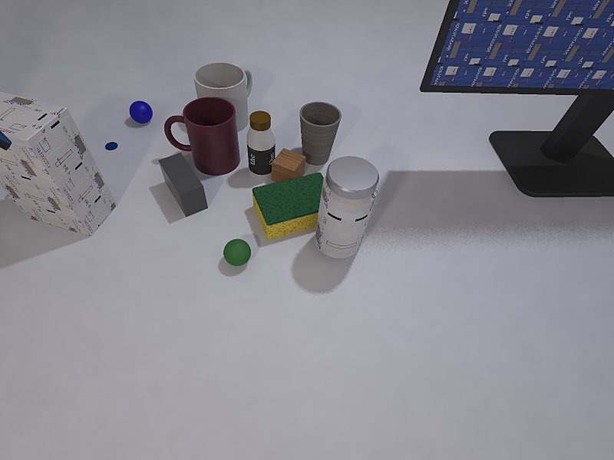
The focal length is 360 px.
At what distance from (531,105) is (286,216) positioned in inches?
25.14

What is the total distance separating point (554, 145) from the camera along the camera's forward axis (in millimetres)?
640

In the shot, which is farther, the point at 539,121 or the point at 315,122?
the point at 539,121

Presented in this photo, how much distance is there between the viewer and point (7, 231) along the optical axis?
49.6 centimetres

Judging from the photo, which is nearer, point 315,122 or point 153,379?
point 153,379

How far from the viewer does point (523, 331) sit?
45.7 cm

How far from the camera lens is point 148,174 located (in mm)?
580

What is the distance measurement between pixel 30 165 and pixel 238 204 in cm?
25.5

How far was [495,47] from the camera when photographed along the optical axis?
47.8cm

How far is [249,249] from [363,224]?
0.150 meters

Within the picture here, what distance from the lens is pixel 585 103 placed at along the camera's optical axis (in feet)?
1.892

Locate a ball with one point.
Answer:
[237, 252]

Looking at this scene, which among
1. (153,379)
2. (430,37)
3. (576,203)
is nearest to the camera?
(153,379)

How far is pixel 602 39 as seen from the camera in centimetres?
48.1

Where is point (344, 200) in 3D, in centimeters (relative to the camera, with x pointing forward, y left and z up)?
(41.2, -4.2, 3.4)

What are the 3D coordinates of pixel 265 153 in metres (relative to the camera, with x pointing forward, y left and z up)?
(0.543, 0.062, 0.114)

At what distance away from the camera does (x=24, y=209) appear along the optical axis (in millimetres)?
492

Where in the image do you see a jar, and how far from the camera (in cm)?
(345, 205), 41.4 cm

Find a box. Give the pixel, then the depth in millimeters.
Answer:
(51, 166), 407 millimeters

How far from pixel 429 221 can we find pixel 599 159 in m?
0.384

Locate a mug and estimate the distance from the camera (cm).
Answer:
[226,79], 65.6 cm
